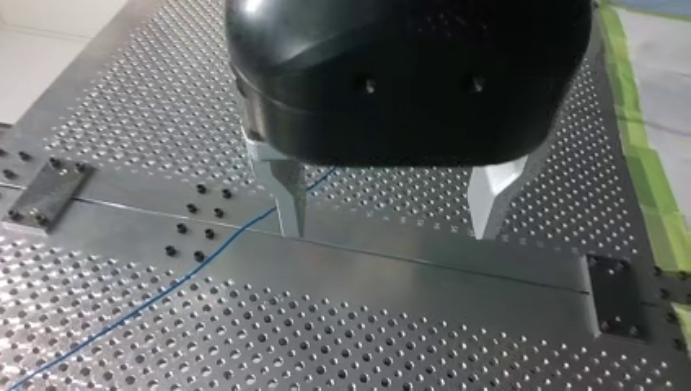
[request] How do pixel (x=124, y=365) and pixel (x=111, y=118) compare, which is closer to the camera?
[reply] Pixel (x=124, y=365)
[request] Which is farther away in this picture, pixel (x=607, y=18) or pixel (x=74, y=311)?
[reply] Pixel (x=607, y=18)
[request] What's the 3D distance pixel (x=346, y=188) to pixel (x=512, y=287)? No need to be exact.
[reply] 22 centimetres
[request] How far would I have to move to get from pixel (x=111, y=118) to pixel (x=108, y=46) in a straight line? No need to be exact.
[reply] 16 centimetres
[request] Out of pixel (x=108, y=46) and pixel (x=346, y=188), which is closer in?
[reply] Pixel (x=346, y=188)
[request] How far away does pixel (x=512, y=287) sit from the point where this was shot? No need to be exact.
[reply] 53 centimetres
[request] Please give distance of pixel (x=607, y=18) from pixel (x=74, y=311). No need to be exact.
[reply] 99 centimetres
